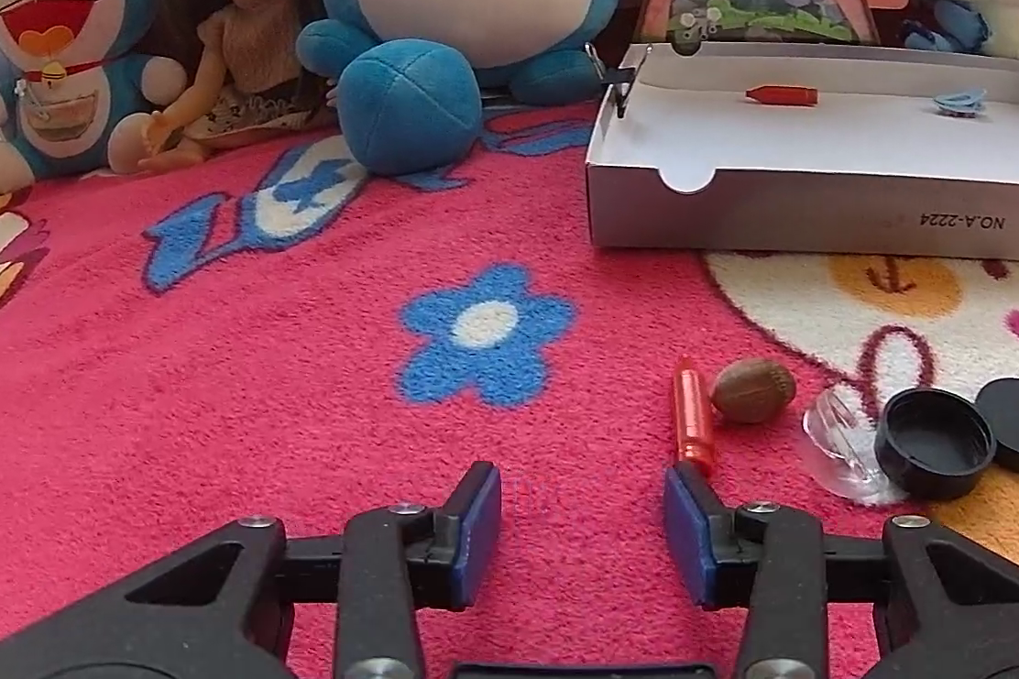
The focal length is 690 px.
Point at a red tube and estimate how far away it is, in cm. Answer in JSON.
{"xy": [783, 95], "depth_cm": 39.9}
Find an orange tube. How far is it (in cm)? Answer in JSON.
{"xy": [695, 423], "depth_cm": 18.0}
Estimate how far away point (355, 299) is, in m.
0.255
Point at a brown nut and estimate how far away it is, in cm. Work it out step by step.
Location: (754, 391)
Edge pixels: (710, 392), (795, 392)
Span in the image = 795 − 710 = 85 px
Physical span ≈ 2.4 cm
Depth = focal length × physical span ÷ span in the image = 690 × 2.4 ÷ 85 = 19.5 cm
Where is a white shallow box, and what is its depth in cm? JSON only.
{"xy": [892, 235], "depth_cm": 24.4}
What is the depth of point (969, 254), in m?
0.243
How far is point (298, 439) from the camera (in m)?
0.194
